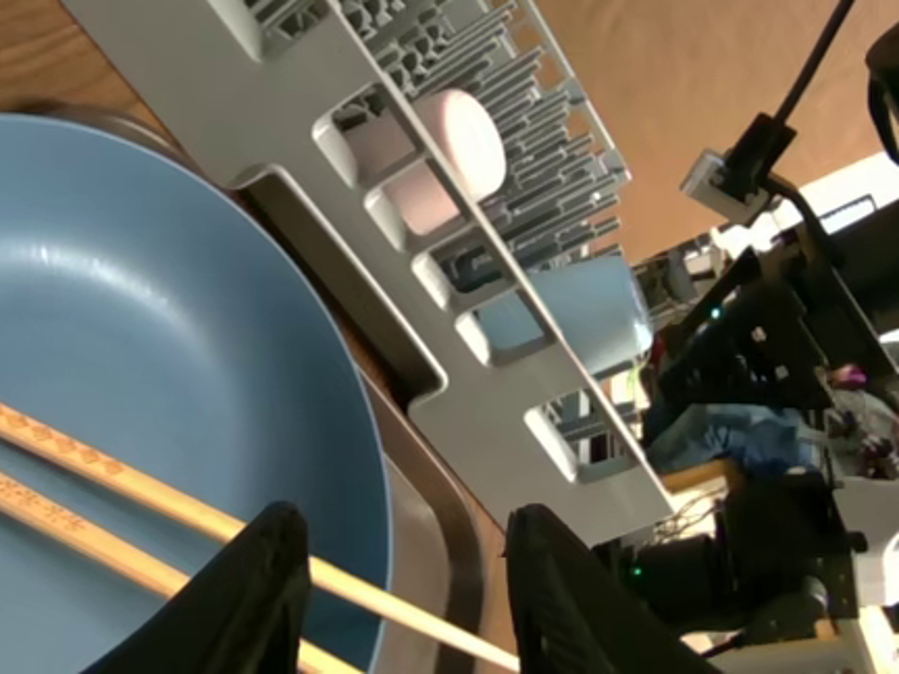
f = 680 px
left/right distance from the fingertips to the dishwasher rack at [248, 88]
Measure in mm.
left 68 millimetres
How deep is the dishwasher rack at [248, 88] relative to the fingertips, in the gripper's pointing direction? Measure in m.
0.237 metres
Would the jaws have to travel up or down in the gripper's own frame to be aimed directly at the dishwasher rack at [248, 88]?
up
